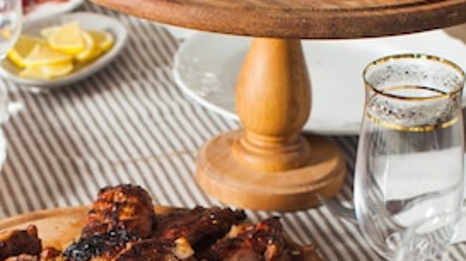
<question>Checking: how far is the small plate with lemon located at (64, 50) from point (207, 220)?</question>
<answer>It's about 0.40 meters.</answer>
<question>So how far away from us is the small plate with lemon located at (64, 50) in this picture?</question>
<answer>Approximately 1.76 meters.</answer>
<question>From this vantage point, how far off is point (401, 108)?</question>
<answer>It's 1.37 meters away.</answer>
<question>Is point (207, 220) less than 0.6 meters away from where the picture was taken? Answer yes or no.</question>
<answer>no</answer>
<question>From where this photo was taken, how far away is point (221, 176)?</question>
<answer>It's roughly 1.58 meters from the lens.</answer>
